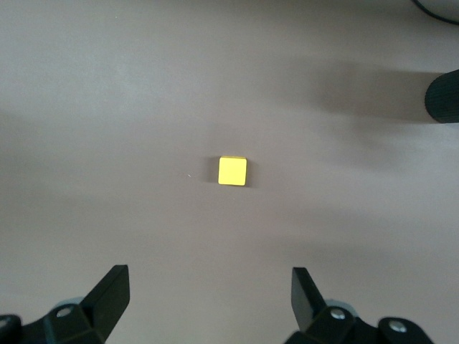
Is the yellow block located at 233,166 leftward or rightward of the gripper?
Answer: right
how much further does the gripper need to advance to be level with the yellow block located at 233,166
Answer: around 35.5 cm
